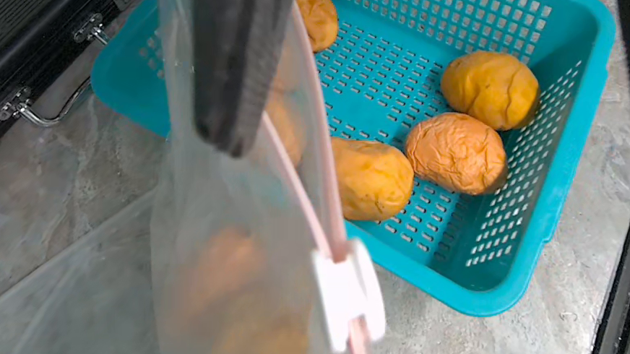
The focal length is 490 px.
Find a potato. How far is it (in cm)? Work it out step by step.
Pixel: (457, 157)
Edges: (410, 132), (506, 171)
Apparent span = √((506 - 410)² + (171 - 132)²) = 104 px
True span ≈ 8.3 cm
Depth = focal length × true span / apparent span = 490 × 8.3 / 104 = 39.1 cm
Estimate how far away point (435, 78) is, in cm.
48.4
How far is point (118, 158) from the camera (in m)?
0.462
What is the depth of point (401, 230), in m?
0.416
